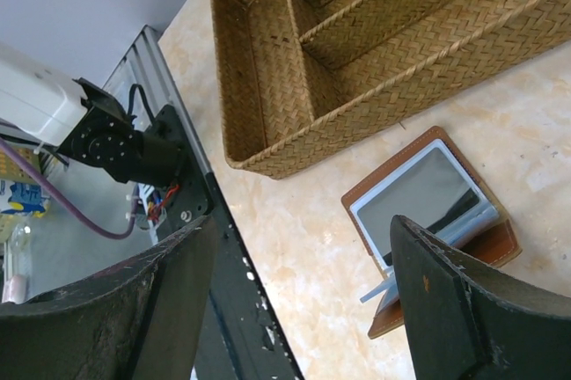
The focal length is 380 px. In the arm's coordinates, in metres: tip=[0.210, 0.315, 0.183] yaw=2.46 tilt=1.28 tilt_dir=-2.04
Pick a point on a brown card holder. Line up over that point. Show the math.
Brown card holder: pixel (493, 247)
Where the gripper would land: (439, 261)
Gap right in the picture ~ 0.040 m
Gap up in the picture ~ 0.006 m
Picture right, in the arm's axes = (cos(yaw), sin(yaw)) = (cos(2.46), sin(2.46)) = (-0.777, 0.630)
Picture up, in the arm's axes = (-sin(yaw), cos(yaw)) = (-0.630, -0.777)
Move = gap right * picture right + gap up * picture up = 0.040 * (-0.777, 0.630) + 0.006 * (-0.630, -0.777) = (-0.035, 0.021) m
Target = tip + move = (0.210, 0.315) + (-0.035, 0.021) = (0.175, 0.336) m
Distance to move = sqrt((-0.035)**2 + 0.021**2) = 0.041 m
Lined up before the move (within 0.02 m)? 0.041 >= 0.02, so no
